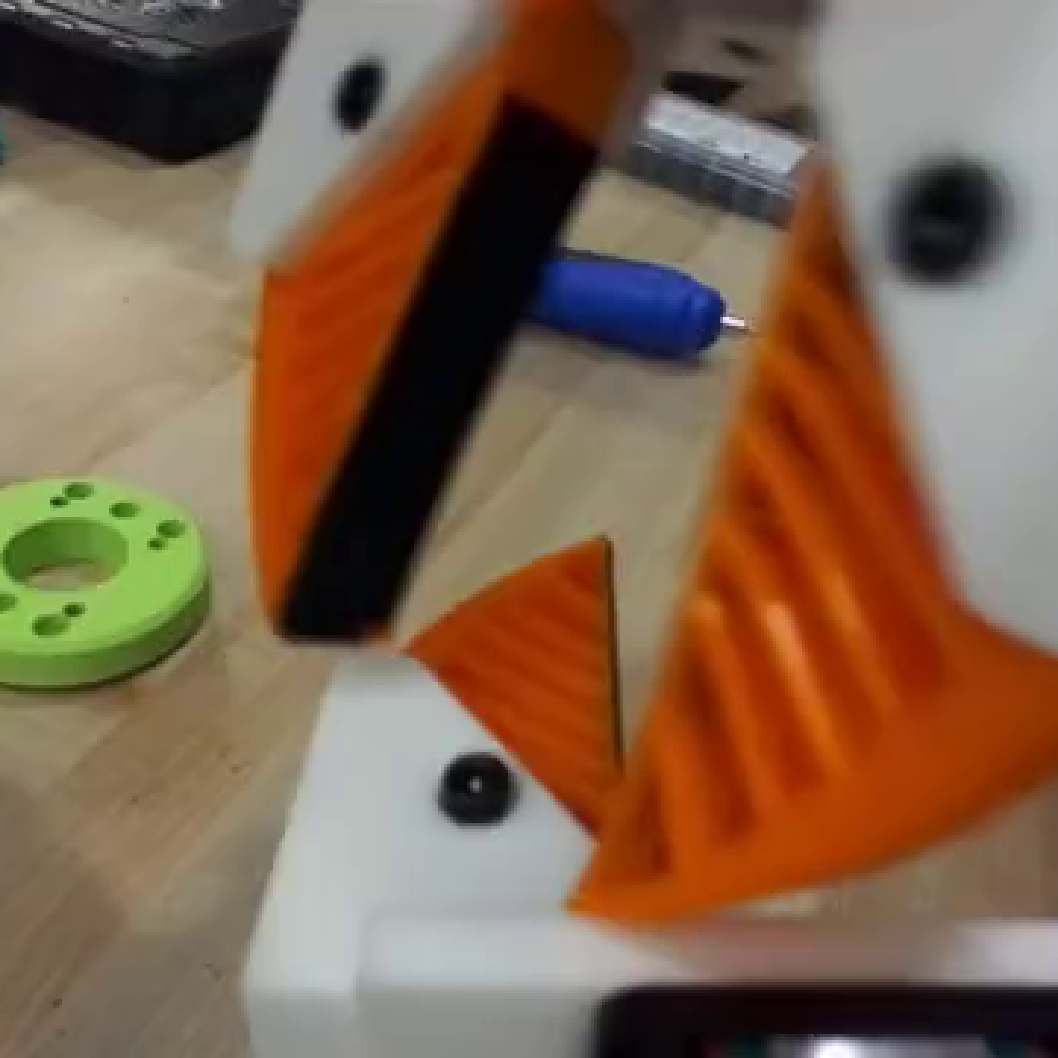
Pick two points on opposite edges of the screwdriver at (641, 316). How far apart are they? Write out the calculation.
Real span ≈ 4.9 cm
Edge pixels: (631, 352), (657, 264)
Span in the image = √((657 - 631)² + (352 - 264)²) = 92 px
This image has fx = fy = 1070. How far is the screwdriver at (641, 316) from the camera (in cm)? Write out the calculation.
Depth = focal length · real span / span in the image = 1070 · 4.9 / 92 = 57.0 cm
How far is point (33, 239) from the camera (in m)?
0.555
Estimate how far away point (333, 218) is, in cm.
18.1
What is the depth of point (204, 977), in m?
0.277
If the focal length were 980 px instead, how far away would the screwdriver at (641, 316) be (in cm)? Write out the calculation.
Depth = focal length · real span / span in the image = 980 · 4.9 / 92 = 52.2 cm
